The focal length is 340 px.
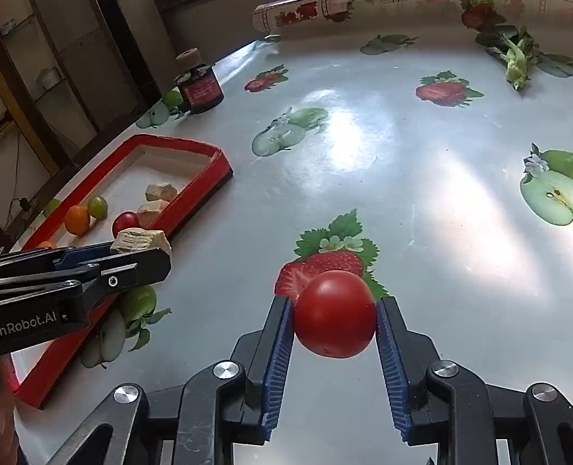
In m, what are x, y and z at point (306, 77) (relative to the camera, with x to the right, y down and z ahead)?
(0.023, -0.216, 0.440)

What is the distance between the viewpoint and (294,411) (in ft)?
0.540

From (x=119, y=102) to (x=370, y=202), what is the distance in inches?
86.52

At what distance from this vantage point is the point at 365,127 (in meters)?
0.312

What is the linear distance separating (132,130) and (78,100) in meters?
1.744

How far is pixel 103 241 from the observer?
1.073 feet

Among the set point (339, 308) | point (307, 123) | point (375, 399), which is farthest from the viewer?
point (307, 123)

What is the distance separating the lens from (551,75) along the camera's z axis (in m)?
0.286

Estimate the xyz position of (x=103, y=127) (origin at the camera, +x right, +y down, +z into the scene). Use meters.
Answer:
(-1.206, -0.651, 1.892)

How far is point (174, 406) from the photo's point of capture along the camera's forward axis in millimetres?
73

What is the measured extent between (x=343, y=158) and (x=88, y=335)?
10.84 inches

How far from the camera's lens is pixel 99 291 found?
0.469ft

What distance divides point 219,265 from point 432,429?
0.208 m

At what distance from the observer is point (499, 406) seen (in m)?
0.062

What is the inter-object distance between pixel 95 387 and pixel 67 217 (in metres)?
0.212

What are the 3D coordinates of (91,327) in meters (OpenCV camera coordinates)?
(-0.163, 0.079, 0.238)

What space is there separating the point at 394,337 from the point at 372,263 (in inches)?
4.79

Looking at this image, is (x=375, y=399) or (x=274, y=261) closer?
(x=375, y=399)

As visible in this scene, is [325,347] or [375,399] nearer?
[325,347]

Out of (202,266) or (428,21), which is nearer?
(202,266)

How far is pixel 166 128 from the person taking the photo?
473 mm

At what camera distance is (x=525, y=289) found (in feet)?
0.524

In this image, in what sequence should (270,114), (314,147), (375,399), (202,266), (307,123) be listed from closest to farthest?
(375,399) < (202,266) < (314,147) < (307,123) < (270,114)
